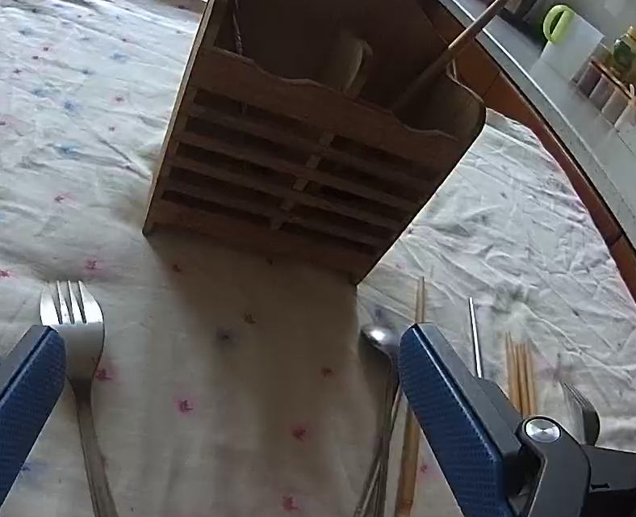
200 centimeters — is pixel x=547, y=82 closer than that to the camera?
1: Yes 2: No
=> 1
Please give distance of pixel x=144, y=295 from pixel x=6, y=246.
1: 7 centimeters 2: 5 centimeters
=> 1
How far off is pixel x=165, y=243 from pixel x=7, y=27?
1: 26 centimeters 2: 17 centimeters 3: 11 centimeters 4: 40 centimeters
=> 1
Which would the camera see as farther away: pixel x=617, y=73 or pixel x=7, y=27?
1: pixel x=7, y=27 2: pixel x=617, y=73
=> 2
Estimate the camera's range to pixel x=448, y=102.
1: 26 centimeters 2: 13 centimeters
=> 1
